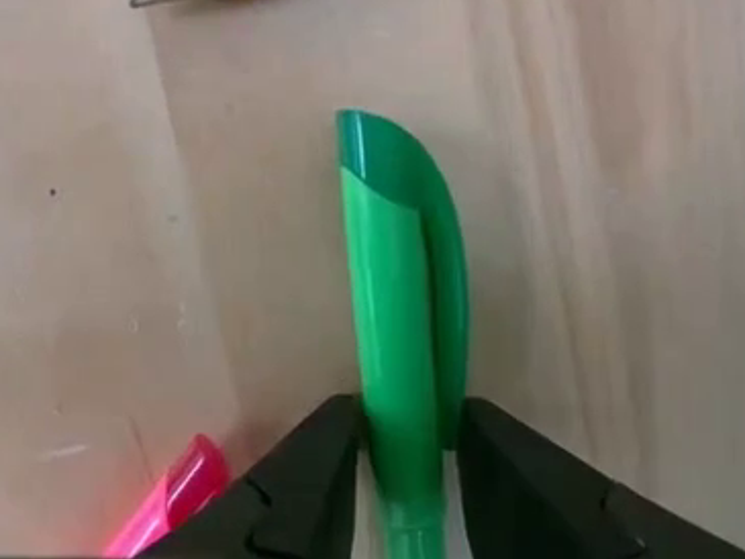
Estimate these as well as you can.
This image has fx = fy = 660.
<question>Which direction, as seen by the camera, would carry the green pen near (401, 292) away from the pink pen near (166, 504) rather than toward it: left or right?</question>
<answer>Right.</answer>
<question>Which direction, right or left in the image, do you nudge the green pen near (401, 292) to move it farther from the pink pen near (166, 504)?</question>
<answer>Right.</answer>
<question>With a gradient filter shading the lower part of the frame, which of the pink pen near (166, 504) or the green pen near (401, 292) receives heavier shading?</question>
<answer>The pink pen.</answer>
